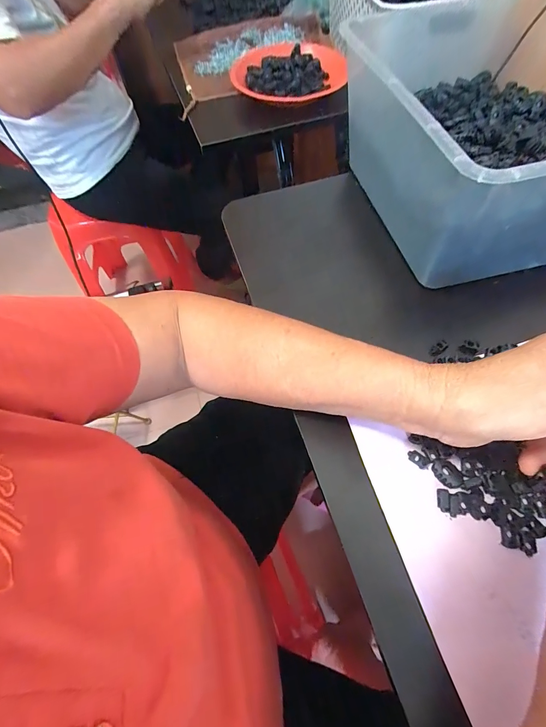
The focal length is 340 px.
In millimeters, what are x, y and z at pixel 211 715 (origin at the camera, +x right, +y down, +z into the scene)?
(-33, 192, 186)

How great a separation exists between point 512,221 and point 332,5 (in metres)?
0.677

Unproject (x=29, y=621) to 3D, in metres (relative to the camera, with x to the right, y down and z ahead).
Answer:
(-0.105, 0.112, 0.147)

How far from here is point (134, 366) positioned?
0.832 ft

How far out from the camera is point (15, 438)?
17.4cm

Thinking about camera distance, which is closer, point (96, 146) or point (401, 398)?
point (401, 398)

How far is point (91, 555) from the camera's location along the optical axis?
185 millimetres

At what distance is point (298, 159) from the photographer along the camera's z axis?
0.703 metres

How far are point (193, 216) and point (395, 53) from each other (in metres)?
0.594

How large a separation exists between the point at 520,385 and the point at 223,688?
0.807ft

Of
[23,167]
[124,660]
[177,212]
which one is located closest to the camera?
[124,660]

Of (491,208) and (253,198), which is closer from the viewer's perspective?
(491,208)

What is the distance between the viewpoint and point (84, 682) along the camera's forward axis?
0.156 metres

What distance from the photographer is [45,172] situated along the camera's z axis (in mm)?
773

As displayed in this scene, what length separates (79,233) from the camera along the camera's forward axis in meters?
0.932

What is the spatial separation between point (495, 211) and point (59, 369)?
32.6cm

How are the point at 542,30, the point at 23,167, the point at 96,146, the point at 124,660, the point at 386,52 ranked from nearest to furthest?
the point at 124,660, the point at 542,30, the point at 386,52, the point at 96,146, the point at 23,167

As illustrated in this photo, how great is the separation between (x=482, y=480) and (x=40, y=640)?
28.5cm

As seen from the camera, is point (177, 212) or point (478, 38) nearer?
point (478, 38)

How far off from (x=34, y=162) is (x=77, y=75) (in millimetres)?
289

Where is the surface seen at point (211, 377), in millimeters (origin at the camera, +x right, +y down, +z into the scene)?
(-51, 12, 281)

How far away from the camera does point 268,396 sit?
274 millimetres

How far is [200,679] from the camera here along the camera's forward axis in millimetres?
192
